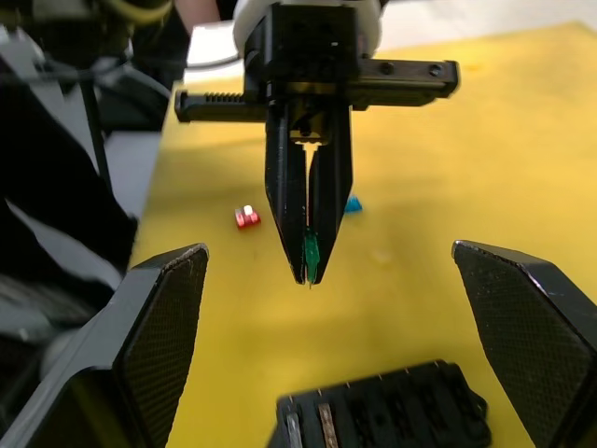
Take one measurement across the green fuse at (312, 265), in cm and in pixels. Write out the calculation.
Real size ≈ 1.9 cm
Endpoints: (312, 231), (312, 284)
Apparent size = 284 − 231 = 53 px
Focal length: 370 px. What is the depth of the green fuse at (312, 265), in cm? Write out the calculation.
Distance = focal length × real size ÷ apparent size = 370 × 1.9 ÷ 53 = 13.3 cm
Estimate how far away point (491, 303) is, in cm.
8.6
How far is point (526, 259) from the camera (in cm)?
7.8
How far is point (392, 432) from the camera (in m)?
0.154
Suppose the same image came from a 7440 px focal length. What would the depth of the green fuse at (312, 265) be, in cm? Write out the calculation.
Distance = focal length × real size ÷ apparent size = 7440 × 1.9 ÷ 53 = 266.7 cm
